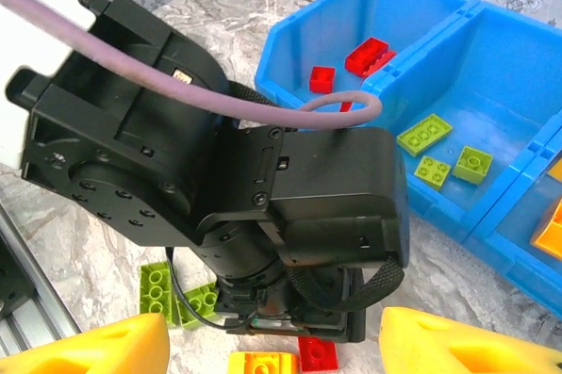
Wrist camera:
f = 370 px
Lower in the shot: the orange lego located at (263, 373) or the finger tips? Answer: the orange lego located at (263, 373)
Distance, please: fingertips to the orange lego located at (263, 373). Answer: 10.0 inches
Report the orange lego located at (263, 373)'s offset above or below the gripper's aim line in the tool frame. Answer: down 8.1 inches
